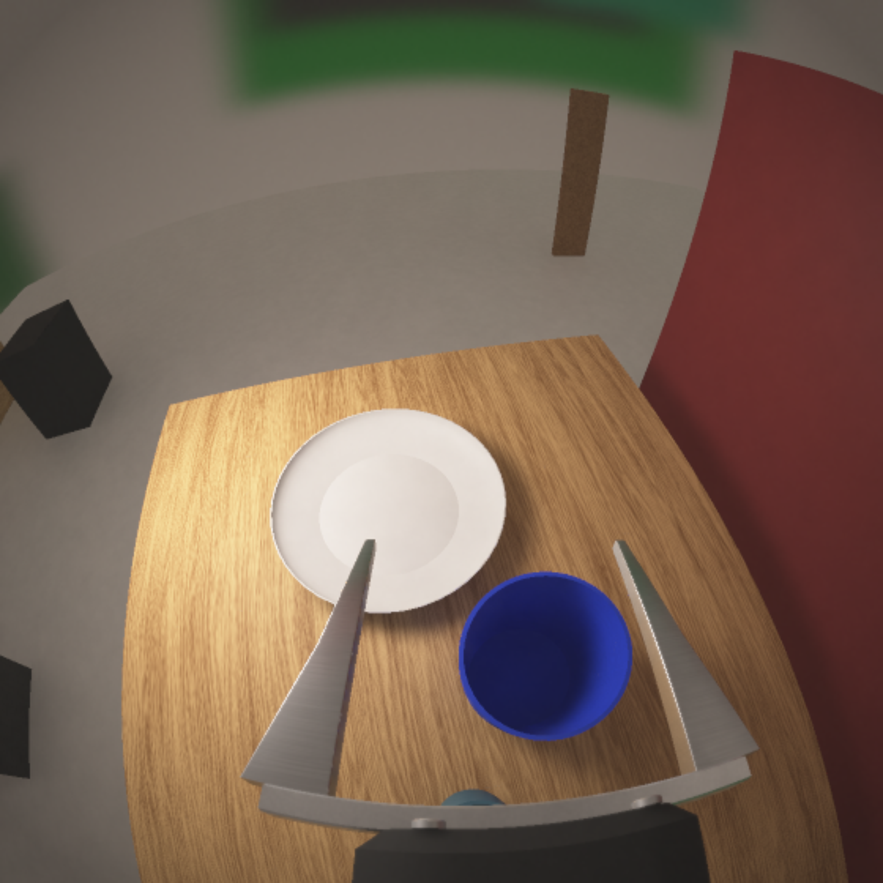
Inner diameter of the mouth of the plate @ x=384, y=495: 27.6 cm
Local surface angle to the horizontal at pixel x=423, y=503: 0°
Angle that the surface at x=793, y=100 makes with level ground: 90°
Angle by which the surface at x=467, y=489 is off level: 23°
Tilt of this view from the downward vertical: 40°
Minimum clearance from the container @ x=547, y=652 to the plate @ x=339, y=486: 5.0 cm
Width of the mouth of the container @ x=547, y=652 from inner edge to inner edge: 12.4 cm
